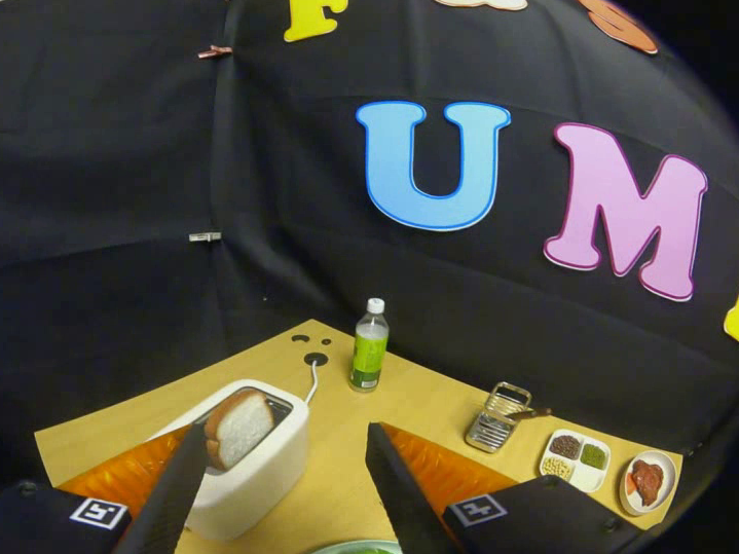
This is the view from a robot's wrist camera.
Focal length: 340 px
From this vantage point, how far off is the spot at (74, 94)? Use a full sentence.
Measured from the camera, the spot at (74, 94) is 48.4 cm away.

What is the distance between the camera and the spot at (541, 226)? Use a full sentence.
In this image, the depth of the spot at (541, 226) is roughly 58.2 cm.

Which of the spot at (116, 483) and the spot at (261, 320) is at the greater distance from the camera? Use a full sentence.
Between the spot at (116, 483) and the spot at (261, 320), the more distant from the lens is the spot at (261, 320).

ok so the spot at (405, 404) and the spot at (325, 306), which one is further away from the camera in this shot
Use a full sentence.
In terms of distance to the camera, between the spot at (405, 404) and the spot at (325, 306) the larger belongs to the spot at (325, 306).

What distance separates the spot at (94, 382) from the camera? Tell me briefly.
The spot at (94, 382) sits 65.5 cm from the camera.

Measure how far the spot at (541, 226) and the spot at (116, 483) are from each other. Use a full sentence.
The spot at (541, 226) and the spot at (116, 483) are 68.7 cm apart.

